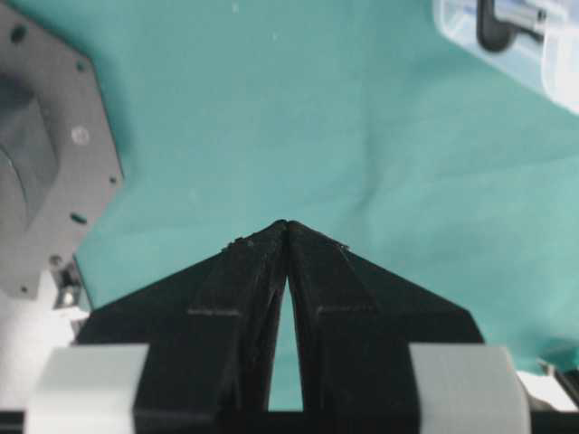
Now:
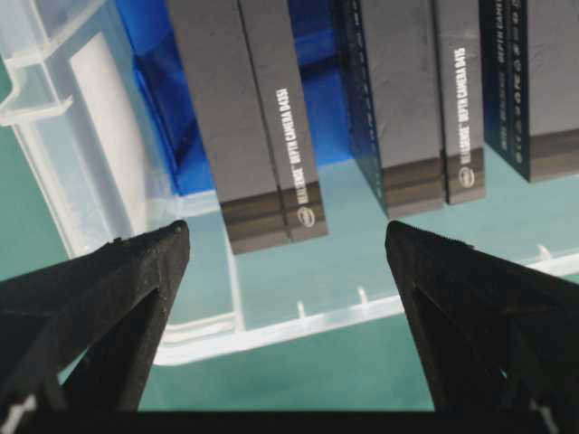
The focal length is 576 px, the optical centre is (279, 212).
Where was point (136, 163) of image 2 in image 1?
out of view
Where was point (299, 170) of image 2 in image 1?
out of view
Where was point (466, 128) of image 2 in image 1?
out of view
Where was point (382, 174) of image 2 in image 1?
out of view
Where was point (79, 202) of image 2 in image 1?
out of view
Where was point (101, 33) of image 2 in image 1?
out of view
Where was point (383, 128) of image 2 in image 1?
out of view
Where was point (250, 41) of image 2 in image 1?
out of view
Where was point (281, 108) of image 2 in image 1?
out of view
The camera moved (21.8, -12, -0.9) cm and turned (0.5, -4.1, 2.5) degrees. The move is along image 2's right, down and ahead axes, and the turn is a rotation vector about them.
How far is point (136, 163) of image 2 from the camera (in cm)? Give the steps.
In image 1: out of view, so can't triangulate
Estimated depth ≈ 29.4 cm
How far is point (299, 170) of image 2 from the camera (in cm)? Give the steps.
In image 1: out of view, so can't triangulate
Estimated depth ≈ 29.1 cm
